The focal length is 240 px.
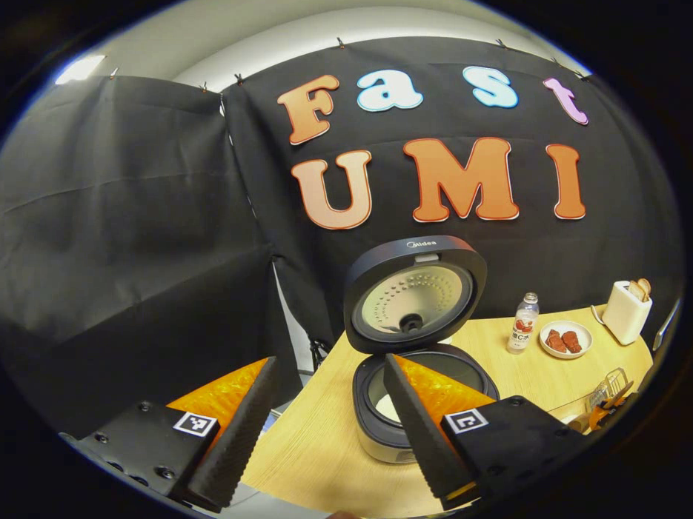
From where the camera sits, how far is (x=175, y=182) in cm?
62.7

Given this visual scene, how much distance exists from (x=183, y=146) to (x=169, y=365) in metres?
0.91

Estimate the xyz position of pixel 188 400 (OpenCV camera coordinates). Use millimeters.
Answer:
(-70, 73, 71)

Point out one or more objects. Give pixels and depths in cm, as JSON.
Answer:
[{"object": "open rice cooker", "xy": [376, 438], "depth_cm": 23.3}]

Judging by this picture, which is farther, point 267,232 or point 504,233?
point 267,232

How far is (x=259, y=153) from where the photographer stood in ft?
3.08

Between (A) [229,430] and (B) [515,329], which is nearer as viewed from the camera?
(A) [229,430]

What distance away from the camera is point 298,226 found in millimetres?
1065

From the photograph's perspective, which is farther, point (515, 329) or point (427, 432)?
point (515, 329)

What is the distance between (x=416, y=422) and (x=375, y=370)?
1.132 feet

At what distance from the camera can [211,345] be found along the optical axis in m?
0.71

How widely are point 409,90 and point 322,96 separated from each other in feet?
1.15

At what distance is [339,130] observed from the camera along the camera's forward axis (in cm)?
75.8

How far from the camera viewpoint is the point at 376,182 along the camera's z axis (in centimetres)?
77.0

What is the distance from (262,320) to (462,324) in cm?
92.0

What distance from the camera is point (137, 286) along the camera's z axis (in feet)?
1.52

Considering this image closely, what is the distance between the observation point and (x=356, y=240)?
0.88 metres

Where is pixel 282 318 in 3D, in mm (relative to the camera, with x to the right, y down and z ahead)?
(-344, 363, 1199)
